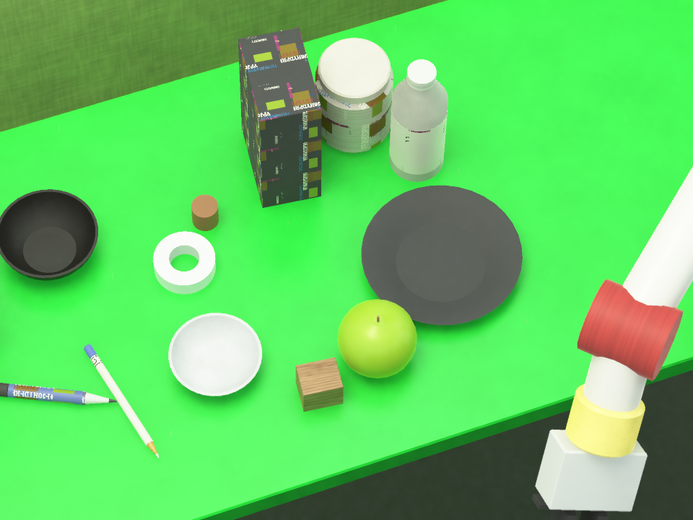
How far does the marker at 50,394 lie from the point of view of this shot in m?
Its depth is about 2.78 m.

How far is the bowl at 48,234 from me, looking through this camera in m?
Looks like 2.88 m.

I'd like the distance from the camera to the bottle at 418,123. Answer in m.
The depth is 2.83 m.

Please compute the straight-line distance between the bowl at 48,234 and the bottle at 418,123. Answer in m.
About 0.41 m apart.

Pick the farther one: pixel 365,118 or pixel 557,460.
Pixel 365,118, it's more distant.

